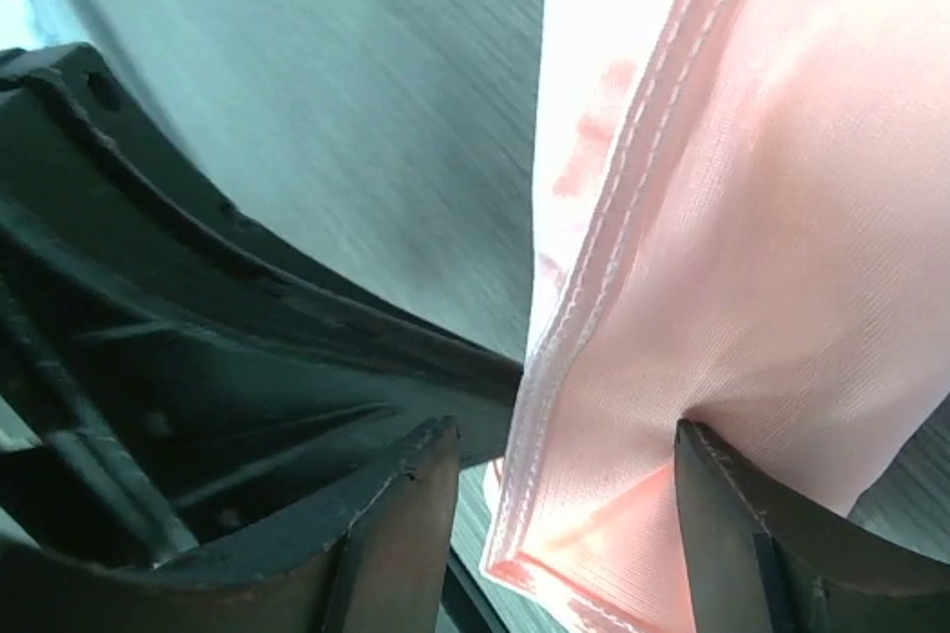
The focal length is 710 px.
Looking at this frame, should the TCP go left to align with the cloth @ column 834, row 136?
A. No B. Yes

A. No

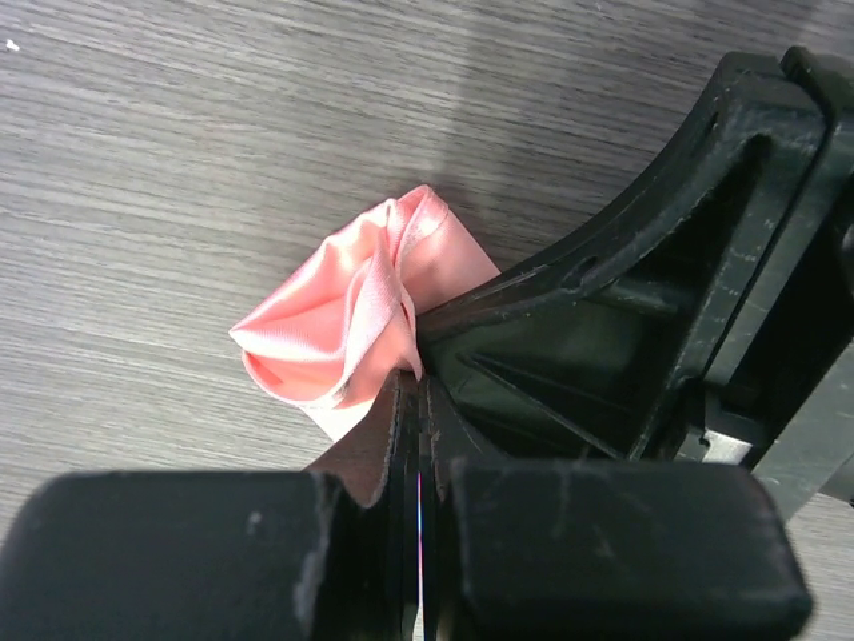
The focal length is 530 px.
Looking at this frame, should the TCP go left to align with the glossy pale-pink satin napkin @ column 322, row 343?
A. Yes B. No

A. Yes

